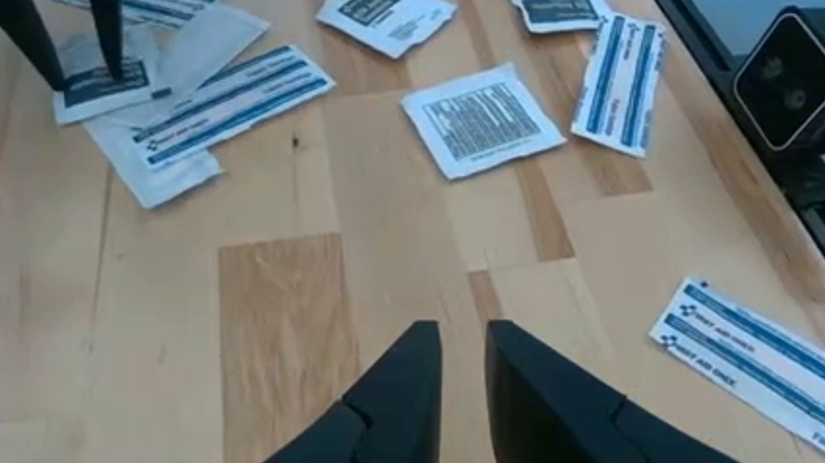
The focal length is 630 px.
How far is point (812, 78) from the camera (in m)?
0.24
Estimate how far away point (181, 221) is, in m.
0.24
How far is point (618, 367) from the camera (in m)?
0.22
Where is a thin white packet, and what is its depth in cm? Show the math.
Pixel: (485, 124)
Edges: (423, 140), (538, 102)
Size in the image = √((538 − 423)² + (140 − 102)²) = 121 px
Actual size ≈ 5.6 cm
Depth = focal length × actual size / size in the image = 630 × 5.6 / 121 = 29.2 cm
